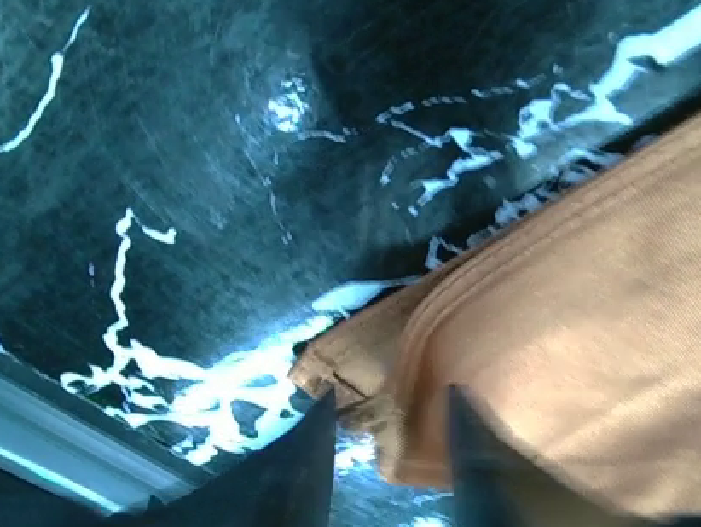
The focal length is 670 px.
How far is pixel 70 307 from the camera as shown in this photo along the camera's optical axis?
0.512ft

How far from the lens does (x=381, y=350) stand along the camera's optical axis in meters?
0.150

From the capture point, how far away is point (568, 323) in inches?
5.49

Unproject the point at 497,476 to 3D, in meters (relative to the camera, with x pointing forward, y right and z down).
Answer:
(0.088, 0.020, 0.029)

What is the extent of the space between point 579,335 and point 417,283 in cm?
3.8

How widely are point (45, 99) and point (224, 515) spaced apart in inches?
3.24

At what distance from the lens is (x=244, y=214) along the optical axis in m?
0.132

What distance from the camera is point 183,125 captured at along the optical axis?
4.76 inches

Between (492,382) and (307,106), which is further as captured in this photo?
(492,382)

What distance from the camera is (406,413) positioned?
0.159 meters

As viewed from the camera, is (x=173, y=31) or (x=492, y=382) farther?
(x=492, y=382)

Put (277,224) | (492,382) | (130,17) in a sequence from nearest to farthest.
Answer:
(130,17) < (277,224) < (492,382)

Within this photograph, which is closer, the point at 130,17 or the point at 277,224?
the point at 130,17

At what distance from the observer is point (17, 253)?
0.479ft

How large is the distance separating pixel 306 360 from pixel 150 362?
3.9 cm

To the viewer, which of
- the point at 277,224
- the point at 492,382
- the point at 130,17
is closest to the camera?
the point at 130,17

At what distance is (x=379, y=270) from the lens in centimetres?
13.8

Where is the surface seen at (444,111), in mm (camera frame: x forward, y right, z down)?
(113, 16, -25)

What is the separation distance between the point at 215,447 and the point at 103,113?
104 millimetres

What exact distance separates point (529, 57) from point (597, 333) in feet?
0.214

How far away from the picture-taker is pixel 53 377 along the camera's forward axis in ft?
0.573

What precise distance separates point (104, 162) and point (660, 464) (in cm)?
15.6

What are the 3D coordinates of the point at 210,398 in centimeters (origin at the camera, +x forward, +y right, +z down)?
(17.4, -3.6, 3.5)
